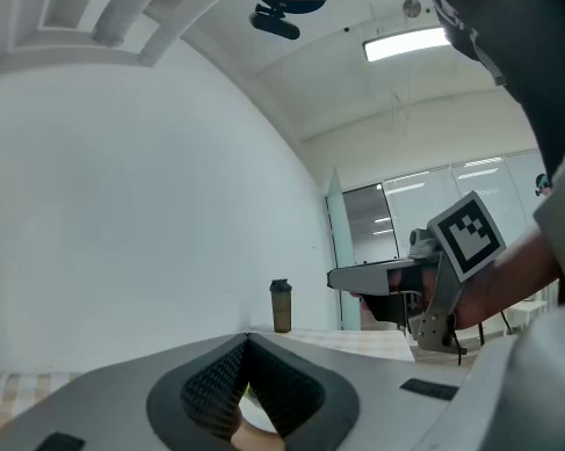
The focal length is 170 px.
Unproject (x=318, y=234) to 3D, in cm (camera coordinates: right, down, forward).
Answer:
(41.1, 10.2, 200.7)

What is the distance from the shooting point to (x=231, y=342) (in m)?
0.08

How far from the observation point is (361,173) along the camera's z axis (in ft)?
8.90

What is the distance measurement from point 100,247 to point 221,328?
0.49 meters

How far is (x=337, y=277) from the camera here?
212 millimetres

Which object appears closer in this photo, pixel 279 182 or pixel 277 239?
pixel 277 239

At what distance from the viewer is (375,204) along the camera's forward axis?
2917 millimetres

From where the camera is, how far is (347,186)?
9.109 ft

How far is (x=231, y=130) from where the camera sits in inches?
37.27

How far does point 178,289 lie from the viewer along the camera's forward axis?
45.3 cm

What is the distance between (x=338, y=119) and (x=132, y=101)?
9.444ft

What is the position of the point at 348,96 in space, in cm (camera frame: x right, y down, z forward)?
(99.9, -184.6, 223.8)

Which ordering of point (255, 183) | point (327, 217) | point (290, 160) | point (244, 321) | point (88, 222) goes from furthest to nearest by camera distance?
point (327, 217) → point (290, 160) → point (255, 183) → point (244, 321) → point (88, 222)

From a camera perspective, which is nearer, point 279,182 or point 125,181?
point 125,181

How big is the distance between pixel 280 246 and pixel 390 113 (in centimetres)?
308.8

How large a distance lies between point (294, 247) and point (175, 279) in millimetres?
961

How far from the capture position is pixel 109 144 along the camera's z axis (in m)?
0.34

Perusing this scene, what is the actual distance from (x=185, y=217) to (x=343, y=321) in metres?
2.39

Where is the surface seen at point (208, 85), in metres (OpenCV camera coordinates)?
(-0.402, -0.855, 0.844)

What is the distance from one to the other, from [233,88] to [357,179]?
88.00 inches

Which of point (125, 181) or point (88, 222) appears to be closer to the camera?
point (88, 222)

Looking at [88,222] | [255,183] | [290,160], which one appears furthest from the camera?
[290,160]

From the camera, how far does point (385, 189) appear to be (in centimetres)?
279.3
